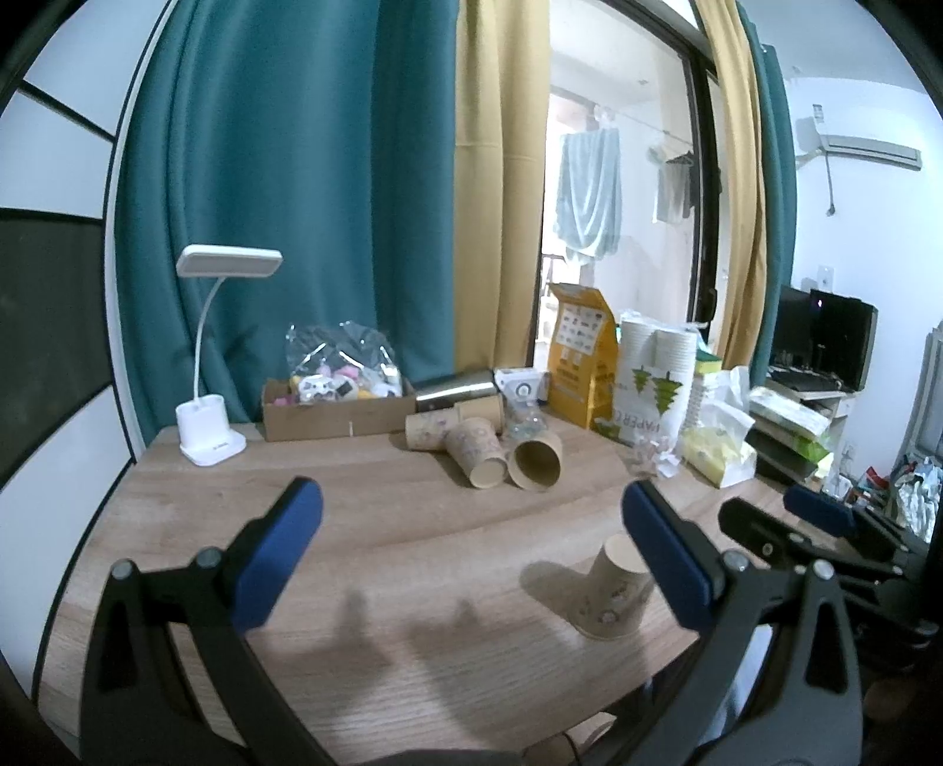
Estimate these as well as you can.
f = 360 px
To reach the shallow cardboard box seen at x=365, y=416, does the white desk lamp need to go left or right, judging by the image?

right

To place the tan paper cup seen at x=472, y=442 at the white desk lamp, which direction across the image would it travel, left or right?

left

With an aperture of 10 cm, is the gripper too narrow for the tan paper cup? (yes/no)

No

